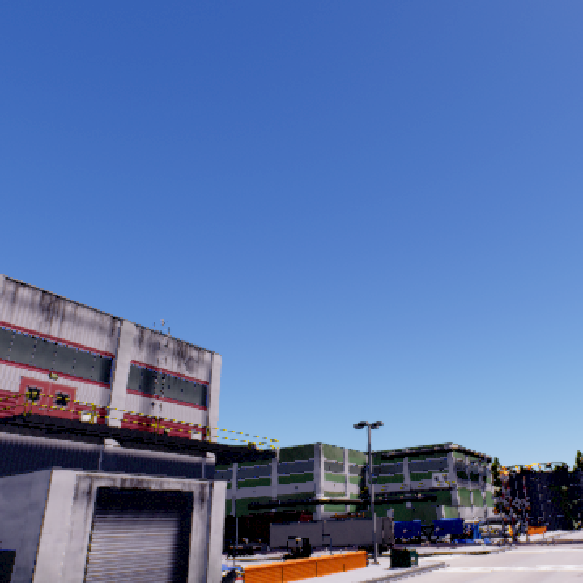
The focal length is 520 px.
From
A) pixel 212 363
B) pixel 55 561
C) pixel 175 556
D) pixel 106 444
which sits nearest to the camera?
pixel 55 561

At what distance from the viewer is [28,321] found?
94.7ft

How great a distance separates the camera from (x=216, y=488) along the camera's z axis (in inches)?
990

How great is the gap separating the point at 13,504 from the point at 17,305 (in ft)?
38.4

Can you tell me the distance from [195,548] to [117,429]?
7489mm

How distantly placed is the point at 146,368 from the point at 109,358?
106 inches

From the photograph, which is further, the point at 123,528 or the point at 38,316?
the point at 38,316

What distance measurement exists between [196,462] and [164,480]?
13.1 meters

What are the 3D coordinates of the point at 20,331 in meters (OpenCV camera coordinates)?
(-13.40, 2.12, 28.38)

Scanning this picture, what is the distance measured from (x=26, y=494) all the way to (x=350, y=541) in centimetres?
4454

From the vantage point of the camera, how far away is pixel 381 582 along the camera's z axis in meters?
26.6

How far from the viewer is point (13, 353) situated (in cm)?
2796

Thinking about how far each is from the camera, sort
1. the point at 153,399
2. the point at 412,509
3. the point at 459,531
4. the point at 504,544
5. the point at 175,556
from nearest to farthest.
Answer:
the point at 175,556, the point at 153,399, the point at 504,544, the point at 459,531, the point at 412,509

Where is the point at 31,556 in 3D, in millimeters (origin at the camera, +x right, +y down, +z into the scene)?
(-8298, 8729, 18117)

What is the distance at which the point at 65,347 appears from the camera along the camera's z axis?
3031 cm

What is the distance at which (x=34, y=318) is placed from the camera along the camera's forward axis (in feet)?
95.7

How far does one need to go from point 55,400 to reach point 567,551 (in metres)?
41.9

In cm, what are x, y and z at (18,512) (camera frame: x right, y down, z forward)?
(-941, 788, 1965)

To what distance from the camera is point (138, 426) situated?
107 ft

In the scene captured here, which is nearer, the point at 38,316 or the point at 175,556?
the point at 175,556

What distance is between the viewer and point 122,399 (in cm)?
3201

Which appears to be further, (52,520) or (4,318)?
(4,318)

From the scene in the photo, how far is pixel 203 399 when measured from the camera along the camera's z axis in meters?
37.9
